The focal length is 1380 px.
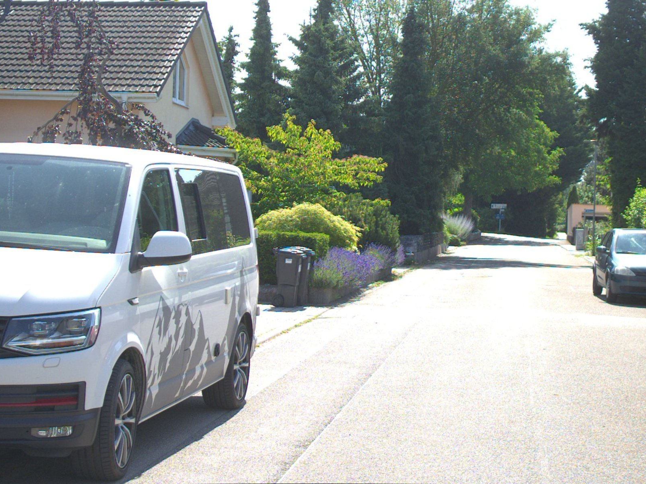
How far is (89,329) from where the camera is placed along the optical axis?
708 centimetres

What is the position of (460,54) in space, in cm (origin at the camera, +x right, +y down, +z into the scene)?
(504, -686, 5094)

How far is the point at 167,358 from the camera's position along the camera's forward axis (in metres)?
8.36

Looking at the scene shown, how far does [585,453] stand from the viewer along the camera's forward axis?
8.76 metres

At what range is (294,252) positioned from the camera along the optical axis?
22262mm

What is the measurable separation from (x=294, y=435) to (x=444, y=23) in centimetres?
4320

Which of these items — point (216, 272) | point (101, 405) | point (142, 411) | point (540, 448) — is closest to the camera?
point (101, 405)

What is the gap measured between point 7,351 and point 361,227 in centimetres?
2157

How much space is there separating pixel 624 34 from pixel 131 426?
47.9m

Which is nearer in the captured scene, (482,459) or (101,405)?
(101,405)

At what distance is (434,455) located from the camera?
8488mm

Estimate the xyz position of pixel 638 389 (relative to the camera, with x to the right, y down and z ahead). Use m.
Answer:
(2.78, 1.29, 12.24)

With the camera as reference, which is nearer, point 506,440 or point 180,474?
point 180,474

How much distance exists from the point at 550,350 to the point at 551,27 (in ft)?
134

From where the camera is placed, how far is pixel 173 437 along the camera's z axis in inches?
355

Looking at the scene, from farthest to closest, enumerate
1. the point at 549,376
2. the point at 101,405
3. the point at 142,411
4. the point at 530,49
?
the point at 530,49 → the point at 549,376 → the point at 142,411 → the point at 101,405

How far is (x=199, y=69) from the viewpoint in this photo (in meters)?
35.3

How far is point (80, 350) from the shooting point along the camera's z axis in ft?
23.4

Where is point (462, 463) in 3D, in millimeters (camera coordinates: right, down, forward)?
(826, 1304, 8223)

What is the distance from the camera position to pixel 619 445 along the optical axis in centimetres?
915

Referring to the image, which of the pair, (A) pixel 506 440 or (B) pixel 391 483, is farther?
(A) pixel 506 440

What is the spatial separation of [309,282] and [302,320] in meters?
3.40

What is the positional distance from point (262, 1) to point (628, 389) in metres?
36.2
